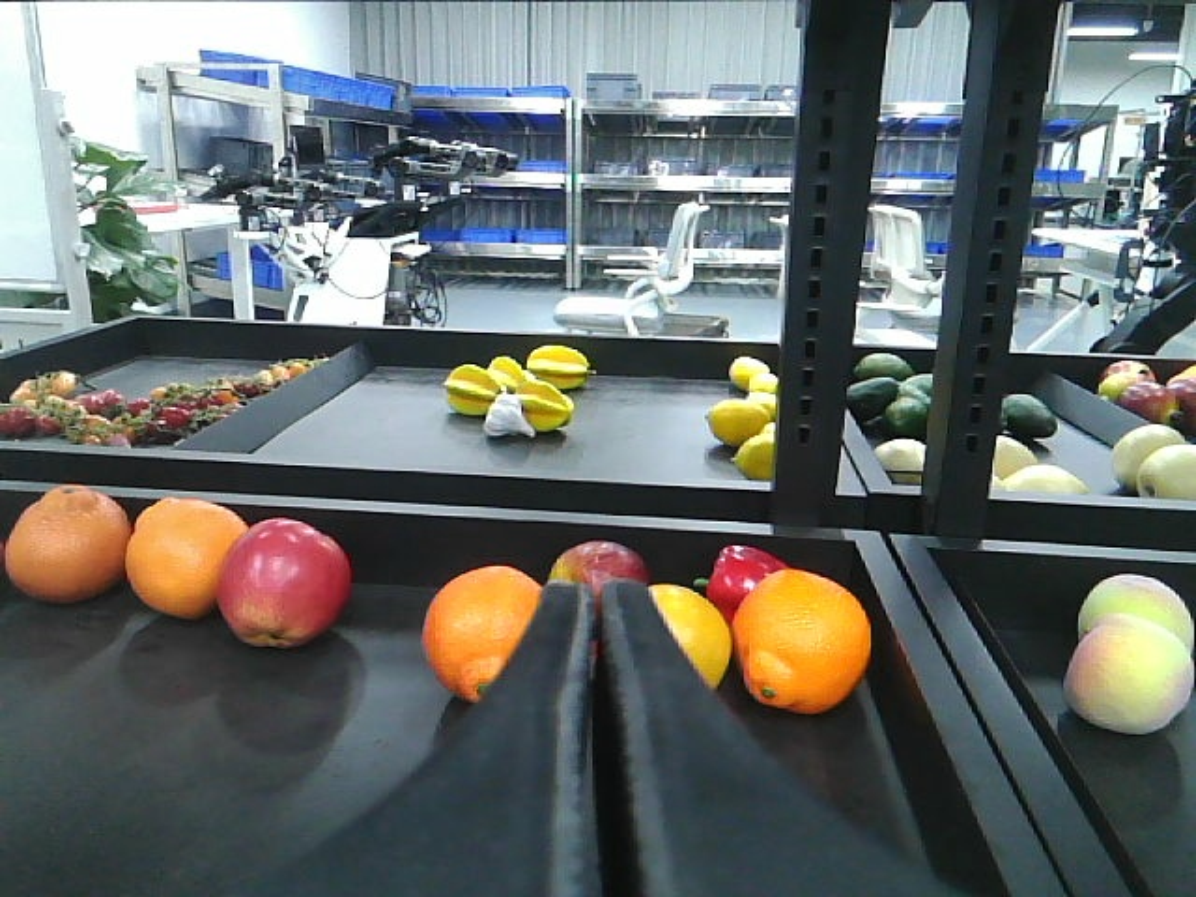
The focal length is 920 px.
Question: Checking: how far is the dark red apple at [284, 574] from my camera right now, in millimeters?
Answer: 675 mm.

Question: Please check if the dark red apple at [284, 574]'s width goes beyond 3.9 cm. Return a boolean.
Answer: True

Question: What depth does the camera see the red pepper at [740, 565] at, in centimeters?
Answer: 71.1 cm.

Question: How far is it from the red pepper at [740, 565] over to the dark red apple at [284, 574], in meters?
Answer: 0.339 m.

